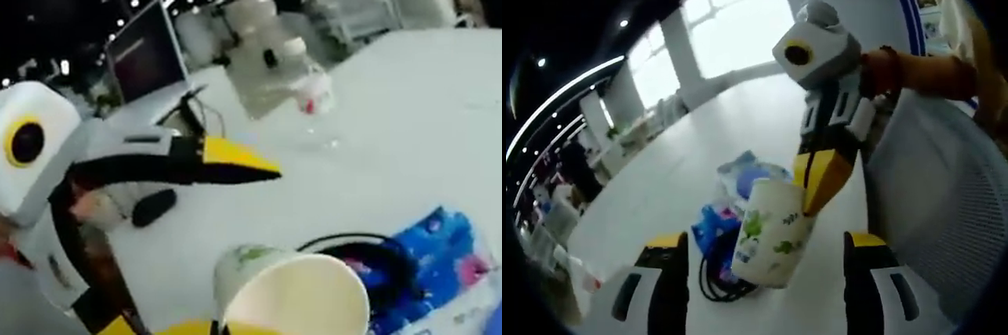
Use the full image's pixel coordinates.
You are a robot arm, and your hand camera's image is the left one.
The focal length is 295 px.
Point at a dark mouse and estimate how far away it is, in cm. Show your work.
Pixel: (151, 207)
Opposite edges: (131, 221), (174, 191)
Size in the image = sqrt((174 - 131)**2 + (221 - 191)**2) = 52 px
Actual size ~ 9.8 cm
Distance = focal length * actual size / size in the image = 295 * 9.8 / 52 = 55.6 cm
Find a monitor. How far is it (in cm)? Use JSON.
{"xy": [144, 47], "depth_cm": 68.1}
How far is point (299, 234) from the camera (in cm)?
32.2
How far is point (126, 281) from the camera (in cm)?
40.8
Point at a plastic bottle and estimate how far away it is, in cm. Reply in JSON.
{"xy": [313, 96], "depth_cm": 39.2}
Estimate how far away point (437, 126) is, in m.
0.336
